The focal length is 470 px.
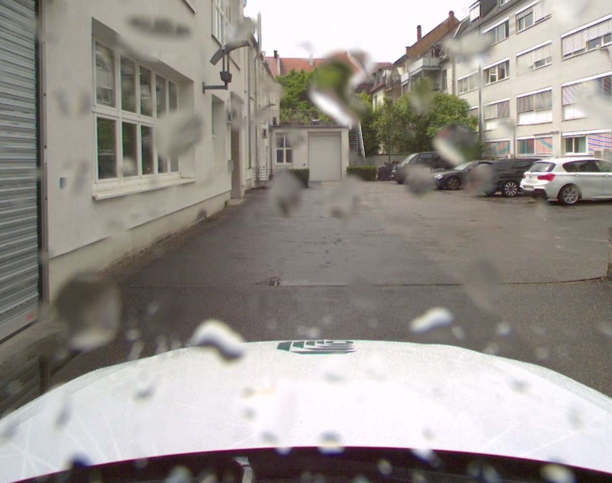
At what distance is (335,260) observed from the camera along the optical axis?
649cm

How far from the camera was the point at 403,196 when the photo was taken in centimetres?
1708

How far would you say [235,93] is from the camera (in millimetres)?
14531

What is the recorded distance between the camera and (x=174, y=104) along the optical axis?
1000cm

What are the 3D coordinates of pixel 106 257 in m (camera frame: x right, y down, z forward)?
(-2.53, 0.17, 6.04)

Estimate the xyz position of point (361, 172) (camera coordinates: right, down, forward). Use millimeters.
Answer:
(3820, -4723, 31514)

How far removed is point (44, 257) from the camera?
182 inches

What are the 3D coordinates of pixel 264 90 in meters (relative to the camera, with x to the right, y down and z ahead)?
(-2.78, -9.83, 29.56)

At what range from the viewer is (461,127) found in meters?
36.3

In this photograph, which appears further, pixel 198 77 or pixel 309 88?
pixel 309 88

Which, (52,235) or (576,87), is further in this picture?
(576,87)

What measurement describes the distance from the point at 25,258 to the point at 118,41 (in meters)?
3.57

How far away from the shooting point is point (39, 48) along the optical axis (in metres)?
4.29

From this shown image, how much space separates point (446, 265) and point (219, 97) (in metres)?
8.86

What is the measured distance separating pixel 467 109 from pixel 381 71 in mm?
25527

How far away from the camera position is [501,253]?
6.89m

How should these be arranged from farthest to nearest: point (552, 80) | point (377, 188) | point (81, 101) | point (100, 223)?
point (552, 80), point (377, 188), point (100, 223), point (81, 101)

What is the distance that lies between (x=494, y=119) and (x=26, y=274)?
1507 inches

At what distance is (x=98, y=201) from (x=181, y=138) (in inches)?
188

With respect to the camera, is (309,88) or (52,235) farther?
(309,88)

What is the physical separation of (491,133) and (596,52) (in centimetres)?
1297

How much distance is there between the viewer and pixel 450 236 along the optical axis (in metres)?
8.54

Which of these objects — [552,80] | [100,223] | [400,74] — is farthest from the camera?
[400,74]
